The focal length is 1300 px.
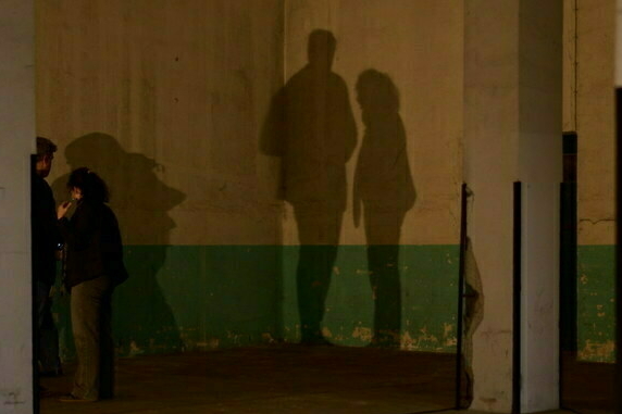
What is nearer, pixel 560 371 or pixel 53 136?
pixel 560 371

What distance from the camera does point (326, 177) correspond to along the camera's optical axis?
1400 cm

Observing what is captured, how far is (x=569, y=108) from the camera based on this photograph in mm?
12037

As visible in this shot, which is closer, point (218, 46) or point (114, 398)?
point (114, 398)

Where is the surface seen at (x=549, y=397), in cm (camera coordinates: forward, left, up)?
(843, -156, -124)

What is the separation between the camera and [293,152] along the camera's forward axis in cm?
1433

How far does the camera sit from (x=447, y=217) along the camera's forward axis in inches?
509

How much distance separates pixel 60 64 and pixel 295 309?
385 cm

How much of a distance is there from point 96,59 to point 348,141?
9.49 ft

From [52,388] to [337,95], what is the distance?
532 centimetres

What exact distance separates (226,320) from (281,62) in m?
2.94

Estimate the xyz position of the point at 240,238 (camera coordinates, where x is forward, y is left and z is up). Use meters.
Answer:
(13.87, 0.75, -0.34)

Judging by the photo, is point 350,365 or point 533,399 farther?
point 350,365

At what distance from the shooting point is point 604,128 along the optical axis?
11.7 meters

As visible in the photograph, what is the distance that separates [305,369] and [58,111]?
3334mm

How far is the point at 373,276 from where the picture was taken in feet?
44.3

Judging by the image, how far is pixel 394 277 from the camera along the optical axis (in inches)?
525

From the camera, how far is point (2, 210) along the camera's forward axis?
6059 millimetres

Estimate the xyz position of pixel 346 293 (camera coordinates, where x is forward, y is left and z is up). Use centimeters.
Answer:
(1376, -38, -92)

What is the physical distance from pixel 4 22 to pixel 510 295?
3.79 meters

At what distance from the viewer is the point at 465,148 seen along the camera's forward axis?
28.4 feet
